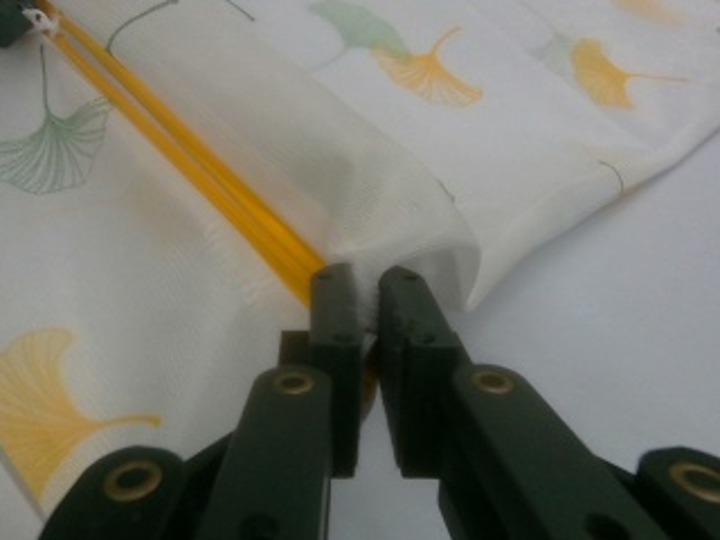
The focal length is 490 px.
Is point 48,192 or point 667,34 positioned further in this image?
point 667,34

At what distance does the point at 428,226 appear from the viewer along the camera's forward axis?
13.0 cm

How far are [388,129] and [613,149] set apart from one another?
11.1 cm

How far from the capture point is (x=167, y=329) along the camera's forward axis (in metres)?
0.128

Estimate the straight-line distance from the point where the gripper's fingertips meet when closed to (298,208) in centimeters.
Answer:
4.0

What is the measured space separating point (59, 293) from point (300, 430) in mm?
107

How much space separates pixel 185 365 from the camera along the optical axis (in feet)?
0.398

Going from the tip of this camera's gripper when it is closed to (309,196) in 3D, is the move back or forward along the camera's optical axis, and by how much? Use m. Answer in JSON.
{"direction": "forward", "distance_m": 0.026}

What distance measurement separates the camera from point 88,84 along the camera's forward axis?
17.4cm

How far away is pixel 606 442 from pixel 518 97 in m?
0.160

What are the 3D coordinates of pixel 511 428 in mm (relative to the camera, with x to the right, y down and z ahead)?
(18, 19, 61)

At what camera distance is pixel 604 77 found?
27.0cm

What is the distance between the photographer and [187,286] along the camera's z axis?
0.139 m

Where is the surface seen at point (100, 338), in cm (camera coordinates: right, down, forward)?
(-6.9, 1.8, 12.4)

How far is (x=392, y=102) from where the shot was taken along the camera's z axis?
221 millimetres

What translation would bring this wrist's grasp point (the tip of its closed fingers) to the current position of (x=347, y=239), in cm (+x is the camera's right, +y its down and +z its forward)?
(-0.2, -1.4, 1.3)

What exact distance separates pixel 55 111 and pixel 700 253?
0.268m

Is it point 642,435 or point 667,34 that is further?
point 667,34

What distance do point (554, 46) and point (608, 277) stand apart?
0.470 feet

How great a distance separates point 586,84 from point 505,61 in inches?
1.75

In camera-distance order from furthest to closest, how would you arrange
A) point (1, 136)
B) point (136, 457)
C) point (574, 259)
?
point (574, 259) → point (1, 136) → point (136, 457)

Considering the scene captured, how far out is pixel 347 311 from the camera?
8.8cm

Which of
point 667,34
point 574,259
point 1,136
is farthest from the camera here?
point 667,34

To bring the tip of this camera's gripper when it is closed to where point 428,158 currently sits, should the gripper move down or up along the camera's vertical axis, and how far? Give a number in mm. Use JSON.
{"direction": "up", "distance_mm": 53}

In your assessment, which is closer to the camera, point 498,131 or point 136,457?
point 136,457

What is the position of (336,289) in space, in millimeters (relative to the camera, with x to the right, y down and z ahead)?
(-5, 4, 96)

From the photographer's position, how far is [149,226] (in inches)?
6.01
